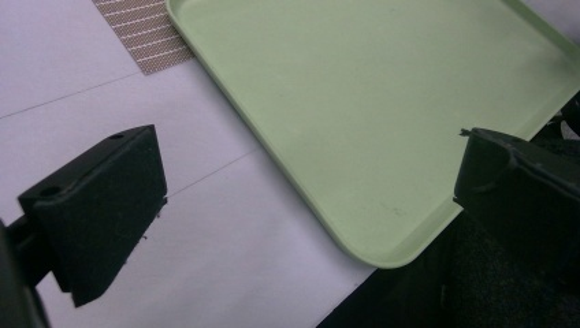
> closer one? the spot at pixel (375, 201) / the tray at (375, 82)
the spot at pixel (375, 201)
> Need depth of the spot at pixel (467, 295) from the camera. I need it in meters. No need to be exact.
approximately 0.23 meters
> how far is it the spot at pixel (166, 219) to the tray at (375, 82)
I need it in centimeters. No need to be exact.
approximately 19 centimeters
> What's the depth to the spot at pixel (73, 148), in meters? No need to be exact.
approximately 0.17 meters
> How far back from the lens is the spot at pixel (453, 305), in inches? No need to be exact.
approximately 9 inches
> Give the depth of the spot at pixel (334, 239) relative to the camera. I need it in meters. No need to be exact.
approximately 0.18 meters
